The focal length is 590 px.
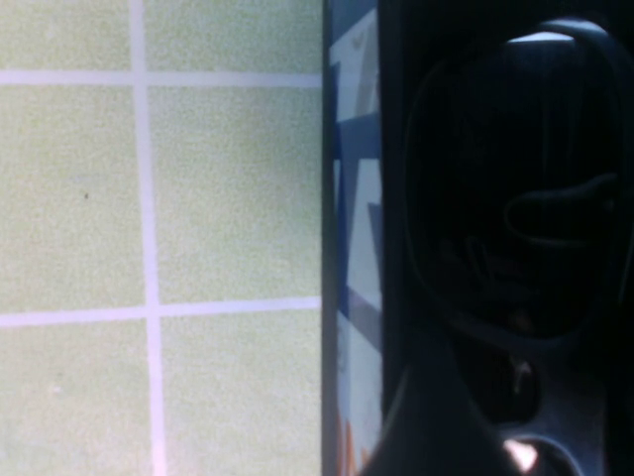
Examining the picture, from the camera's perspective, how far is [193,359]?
13.2 cm

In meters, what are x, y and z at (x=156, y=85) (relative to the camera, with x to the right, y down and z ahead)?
(-0.031, -0.032, 0.123)

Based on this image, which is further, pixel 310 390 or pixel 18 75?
pixel 310 390

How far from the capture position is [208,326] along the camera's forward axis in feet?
0.432

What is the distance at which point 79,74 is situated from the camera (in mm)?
120

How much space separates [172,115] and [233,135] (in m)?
0.013

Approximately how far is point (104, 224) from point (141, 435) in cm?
4.7

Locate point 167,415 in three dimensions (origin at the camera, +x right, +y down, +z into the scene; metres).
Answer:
(-0.031, 0.038, 0.133)

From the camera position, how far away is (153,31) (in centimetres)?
12.1

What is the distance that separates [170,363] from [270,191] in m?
0.044

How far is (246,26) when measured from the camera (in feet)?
0.409

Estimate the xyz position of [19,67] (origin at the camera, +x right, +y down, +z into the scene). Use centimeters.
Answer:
(-5.6, -3.4, 11.7)

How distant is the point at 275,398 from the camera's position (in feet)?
0.450

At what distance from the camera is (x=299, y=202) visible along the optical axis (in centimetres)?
13.2

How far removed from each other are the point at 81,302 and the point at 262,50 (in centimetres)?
6.5

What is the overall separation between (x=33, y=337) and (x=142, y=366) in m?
0.023

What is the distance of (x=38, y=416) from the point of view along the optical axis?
12.7 cm

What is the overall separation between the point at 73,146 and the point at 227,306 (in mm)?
46

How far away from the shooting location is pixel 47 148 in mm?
120

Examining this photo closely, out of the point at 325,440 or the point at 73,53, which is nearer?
the point at 73,53
